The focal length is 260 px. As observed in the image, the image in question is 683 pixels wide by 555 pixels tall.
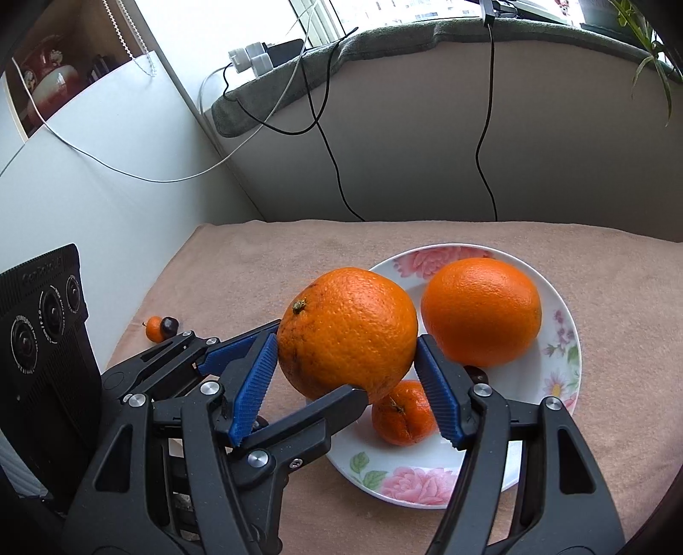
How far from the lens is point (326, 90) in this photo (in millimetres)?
285

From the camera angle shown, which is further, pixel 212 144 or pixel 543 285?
pixel 212 144

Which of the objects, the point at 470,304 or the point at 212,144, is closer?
the point at 470,304

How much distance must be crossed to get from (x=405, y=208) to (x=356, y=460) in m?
0.37

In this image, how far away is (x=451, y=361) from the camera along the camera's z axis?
91mm

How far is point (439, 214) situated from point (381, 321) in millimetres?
337

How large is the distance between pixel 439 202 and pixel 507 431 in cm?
36.8

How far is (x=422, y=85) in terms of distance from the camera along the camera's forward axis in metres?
0.25

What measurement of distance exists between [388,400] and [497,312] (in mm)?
74

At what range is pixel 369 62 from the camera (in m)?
0.25

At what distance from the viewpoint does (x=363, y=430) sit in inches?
5.51

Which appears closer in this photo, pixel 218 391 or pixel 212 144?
pixel 218 391

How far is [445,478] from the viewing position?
0.10m

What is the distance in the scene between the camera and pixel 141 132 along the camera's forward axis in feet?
1.03

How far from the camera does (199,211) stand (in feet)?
1.53

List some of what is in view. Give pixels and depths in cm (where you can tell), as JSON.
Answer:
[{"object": "pink towelling table cover", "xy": [619, 299]}, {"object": "white floral china plate", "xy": [572, 354]}, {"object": "small mandarin", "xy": [401, 414], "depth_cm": 12.2}]

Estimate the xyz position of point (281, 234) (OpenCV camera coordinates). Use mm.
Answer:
(-79, -45, 329)

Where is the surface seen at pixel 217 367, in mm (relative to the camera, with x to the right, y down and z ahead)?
(-71, 55, 128)
